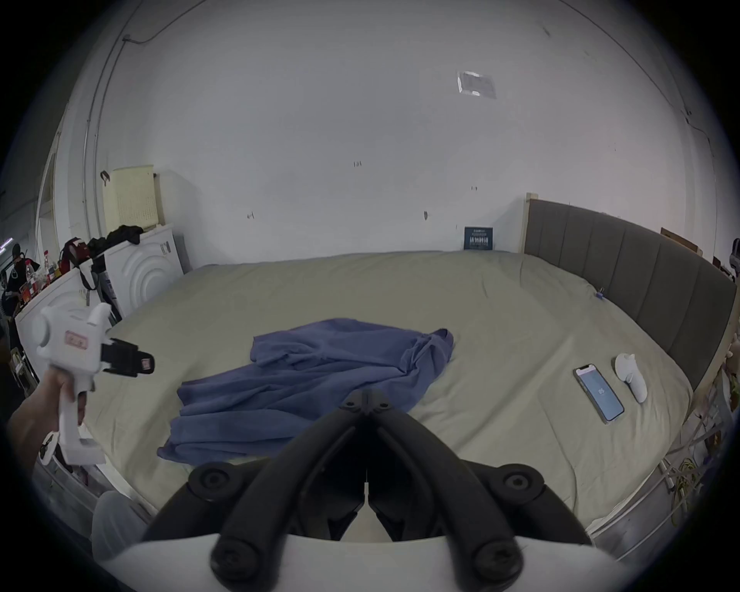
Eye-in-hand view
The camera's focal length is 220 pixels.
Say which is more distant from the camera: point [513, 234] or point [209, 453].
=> Point [513, 234].
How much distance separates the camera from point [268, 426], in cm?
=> Around 27.2 cm.
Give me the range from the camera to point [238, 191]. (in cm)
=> Around 102.4 cm.
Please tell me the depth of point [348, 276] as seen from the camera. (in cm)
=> Around 79.4 cm.
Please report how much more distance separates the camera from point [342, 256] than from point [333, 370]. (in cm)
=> Around 69.6 cm.
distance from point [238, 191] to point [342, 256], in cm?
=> Around 74.6 cm.
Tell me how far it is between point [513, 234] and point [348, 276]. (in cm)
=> Around 100.8 cm.
